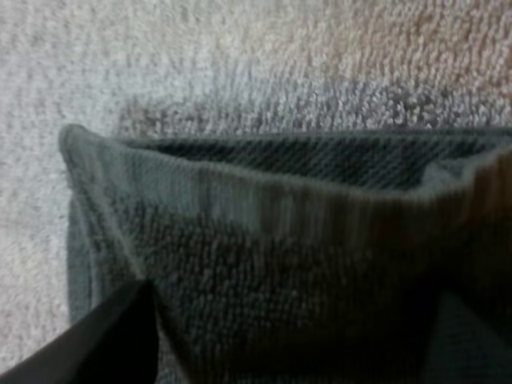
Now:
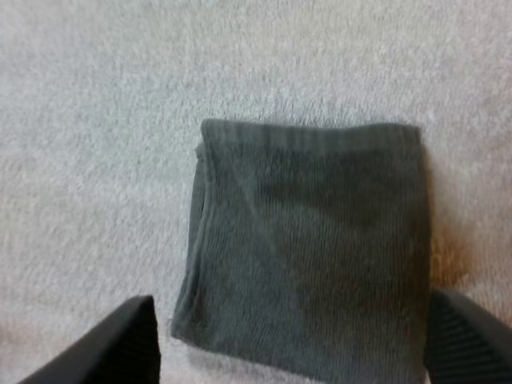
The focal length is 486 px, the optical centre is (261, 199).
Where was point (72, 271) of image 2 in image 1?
out of view
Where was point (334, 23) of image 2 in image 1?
out of view
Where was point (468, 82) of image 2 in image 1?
out of view
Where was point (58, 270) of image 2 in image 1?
out of view
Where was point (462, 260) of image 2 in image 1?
out of view
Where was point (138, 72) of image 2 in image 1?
out of view
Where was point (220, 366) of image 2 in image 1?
out of view
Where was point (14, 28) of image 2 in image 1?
out of view
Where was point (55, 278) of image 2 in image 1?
out of view
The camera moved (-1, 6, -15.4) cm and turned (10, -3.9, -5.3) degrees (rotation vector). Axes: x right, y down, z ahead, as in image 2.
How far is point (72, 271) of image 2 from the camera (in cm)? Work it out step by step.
Same point in image 1: out of view, so can't triangulate
Estimated depth: about 34.8 cm
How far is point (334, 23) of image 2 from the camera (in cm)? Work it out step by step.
Same point in image 1: out of view, so can't triangulate
Estimated depth: about 30.6 cm
